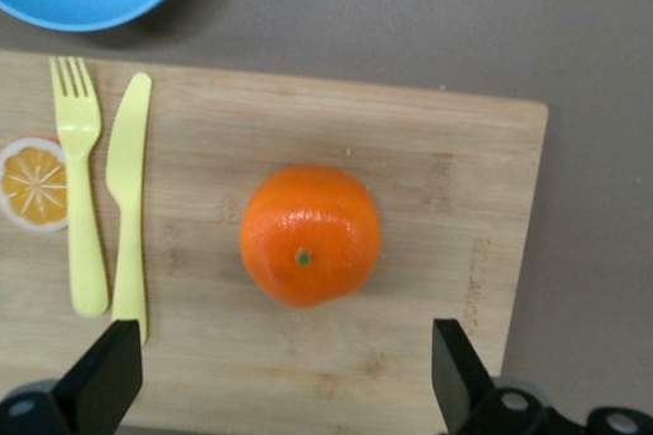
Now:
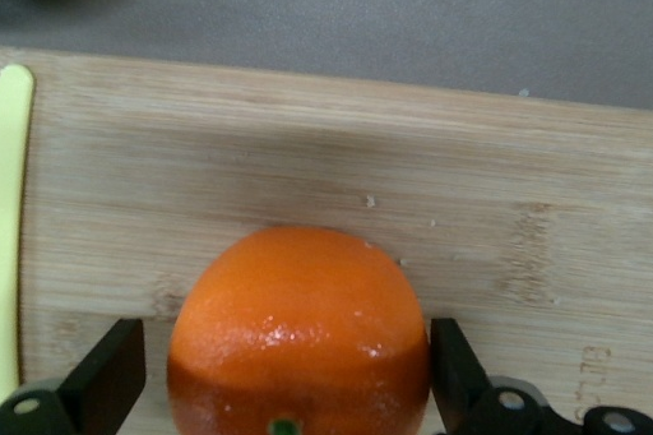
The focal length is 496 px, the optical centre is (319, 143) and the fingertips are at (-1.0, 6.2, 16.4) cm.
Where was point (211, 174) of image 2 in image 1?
[254, 136]
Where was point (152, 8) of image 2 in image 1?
[217, 37]
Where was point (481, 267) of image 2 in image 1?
[413, 191]
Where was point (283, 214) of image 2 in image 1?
[297, 160]
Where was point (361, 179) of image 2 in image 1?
[343, 139]
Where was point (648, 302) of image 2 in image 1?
[511, 212]
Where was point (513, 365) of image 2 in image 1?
[432, 250]
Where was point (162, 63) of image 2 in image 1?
[226, 71]
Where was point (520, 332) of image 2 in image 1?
[437, 230]
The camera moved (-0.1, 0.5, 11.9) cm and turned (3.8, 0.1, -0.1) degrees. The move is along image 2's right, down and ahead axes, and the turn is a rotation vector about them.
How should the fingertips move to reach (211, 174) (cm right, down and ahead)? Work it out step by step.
Match in image 1: (254, 136)
Lens distortion: small
Without the rotation = (254, 136) rotated by (-3.8, -0.1, 0.1) degrees = (253, 169)
Shift in x = 253 - 211 = 42 px
Pixels from centre = 253 - 319 = -66 px
Depth = (focal length · move right - pixels from centre · move ahead) / shift = (496 · (-0.1) - (-66) · 11.9) / 42 = (-49.6 - (-785.4)) / 42 = 735.8 / 42 = 17.5 cm
Right of the camera = (x - centre x) · depth / focal length = (211 - 319) · 17.5 / 496 = -3.8 cm
Down from the camera = (y - centre y) · depth / focal length = (174 - 143) · 17.5 / 496 = 1.1 cm
Offset = (right, down, depth) - fingertips = (-3.8, 1.1, 17.5) - (-1.0, 6.2, 16.4) = (-2.8, -5.1, 1.1) cm
Between the fingers? no
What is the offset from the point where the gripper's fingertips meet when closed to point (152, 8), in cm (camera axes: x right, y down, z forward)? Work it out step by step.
Match in image 1: (217, 37)
Lens distortion: small
Without the rotation = (217, 37) rotated by (-3.8, -0.1, 0.1) degrees = (217, 71)
Shift in x = 217 - 152 = 65 px
Pixels from centre = 217 - 319 = -102 px
Depth = (focal length · move right - pixels from centre · move ahead) / shift = (496 · (-0.1) - (-102) · 11.9) / 65 = (-49.6 - (-1213.8)) / 65 = 1164.2 / 65 = 17.9 cm
Right of the camera = (x - centre x) · depth / focal length = (152 - 319) · 17.9 / 496 = -6.0 cm
Down from the camera = (y - centre y) · depth / focal length = (8 - 143) · 17.9 / 496 = -4.9 cm
Offset = (right, down, depth) - fingertips = (-6.0, -4.9, 17.9) - (-1.0, 6.2, 16.4) = (-5.0, -11.1, 1.5) cm
Between the fingers? no
